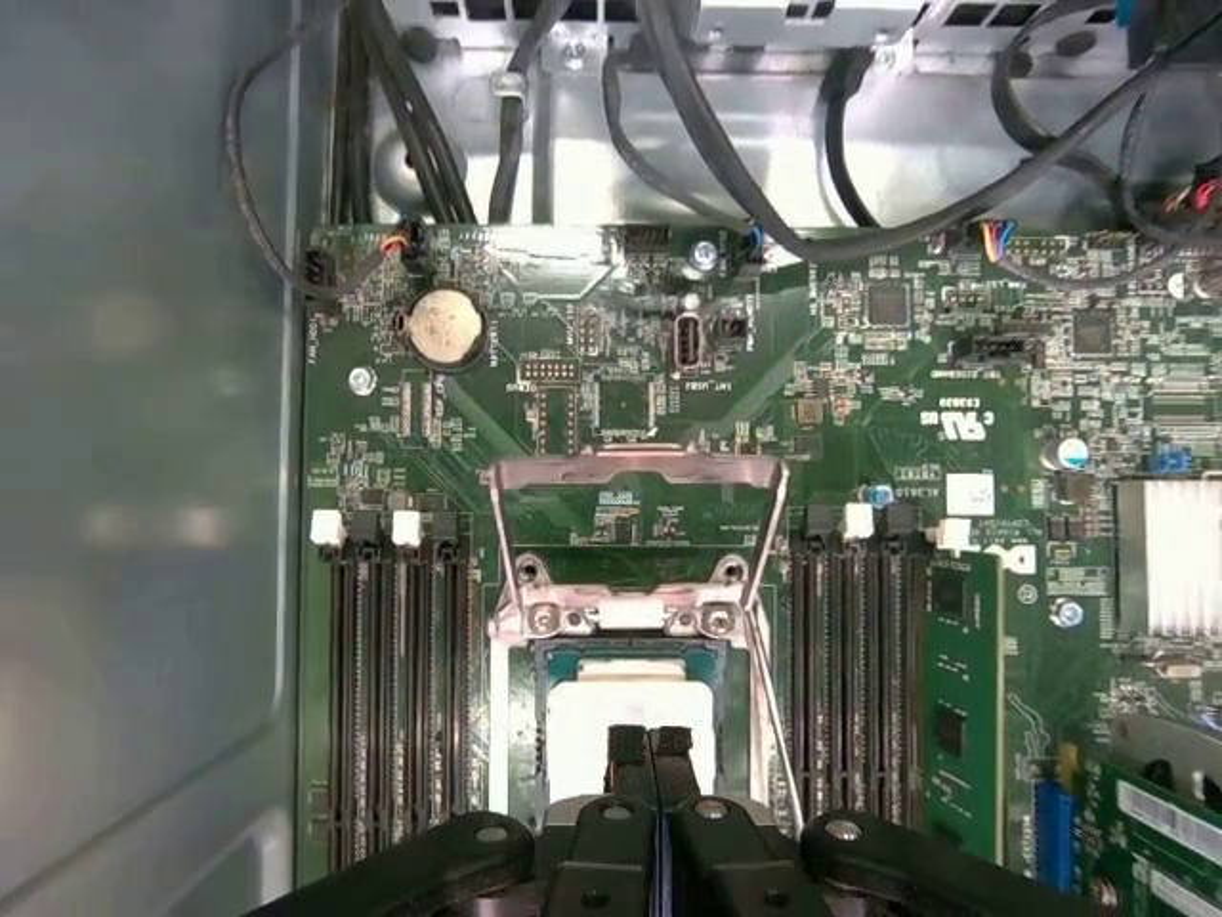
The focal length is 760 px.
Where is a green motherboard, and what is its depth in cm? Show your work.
Location: (951, 411)
Edge pixels: (304, 554), (1116, 554)
Size in pixels = 1116 - 304 = 812 px
Actual size ~ 22.3 cm
Depth = focal length * actual size / size in pixels = 760 * 22.3 / 812 = 20.9 cm
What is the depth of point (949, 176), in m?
0.227
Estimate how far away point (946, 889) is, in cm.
9.3
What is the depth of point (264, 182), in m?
0.189
